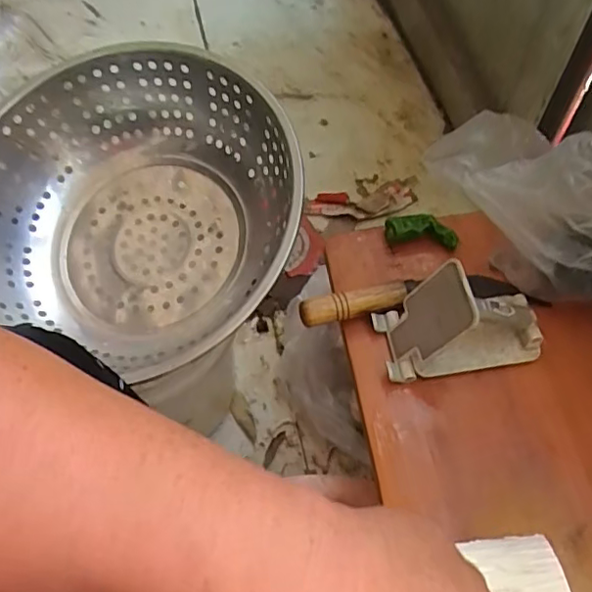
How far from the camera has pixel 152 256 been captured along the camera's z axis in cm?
61.5

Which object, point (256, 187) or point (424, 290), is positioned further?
point (256, 187)

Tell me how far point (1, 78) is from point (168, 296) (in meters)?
0.427

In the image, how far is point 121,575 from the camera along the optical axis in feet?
0.595

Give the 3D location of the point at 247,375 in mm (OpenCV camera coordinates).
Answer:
(-68, 110, 811)

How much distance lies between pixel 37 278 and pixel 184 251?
0.153 meters

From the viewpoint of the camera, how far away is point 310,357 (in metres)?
0.768

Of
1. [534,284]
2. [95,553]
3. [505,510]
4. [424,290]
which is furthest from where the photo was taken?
[534,284]

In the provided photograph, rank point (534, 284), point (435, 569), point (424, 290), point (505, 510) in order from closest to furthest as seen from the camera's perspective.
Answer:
point (435, 569)
point (505, 510)
point (424, 290)
point (534, 284)

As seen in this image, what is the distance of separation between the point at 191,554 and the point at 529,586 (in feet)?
0.812

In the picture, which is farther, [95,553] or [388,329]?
[388,329]

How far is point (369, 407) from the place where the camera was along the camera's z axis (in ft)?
1.639

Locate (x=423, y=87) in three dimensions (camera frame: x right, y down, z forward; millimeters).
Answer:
(243, -398, 1130)

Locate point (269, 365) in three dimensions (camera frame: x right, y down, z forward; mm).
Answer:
(-36, 96, 806)

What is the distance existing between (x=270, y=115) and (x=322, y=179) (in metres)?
0.539

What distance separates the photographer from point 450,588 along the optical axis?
0.705 ft

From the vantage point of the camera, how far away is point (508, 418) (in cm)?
48.2

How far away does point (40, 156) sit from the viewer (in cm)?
62.0

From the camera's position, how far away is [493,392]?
495mm

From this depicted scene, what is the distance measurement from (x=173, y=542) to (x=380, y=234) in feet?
1.448

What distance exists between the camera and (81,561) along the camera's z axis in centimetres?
18.2

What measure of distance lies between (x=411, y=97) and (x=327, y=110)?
0.177 m

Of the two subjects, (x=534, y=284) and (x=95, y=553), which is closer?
(x=95, y=553)
